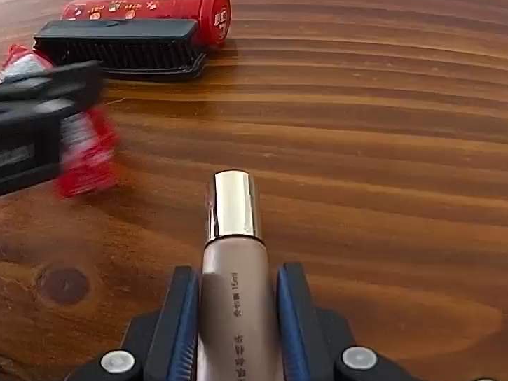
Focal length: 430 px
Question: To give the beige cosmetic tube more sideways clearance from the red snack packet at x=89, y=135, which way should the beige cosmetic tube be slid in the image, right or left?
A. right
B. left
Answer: A

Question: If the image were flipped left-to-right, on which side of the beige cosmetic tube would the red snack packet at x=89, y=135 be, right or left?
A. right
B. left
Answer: A

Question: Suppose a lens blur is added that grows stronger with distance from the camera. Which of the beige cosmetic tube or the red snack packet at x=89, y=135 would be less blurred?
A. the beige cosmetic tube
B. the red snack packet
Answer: A

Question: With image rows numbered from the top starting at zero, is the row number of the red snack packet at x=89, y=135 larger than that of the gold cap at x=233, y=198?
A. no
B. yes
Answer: A

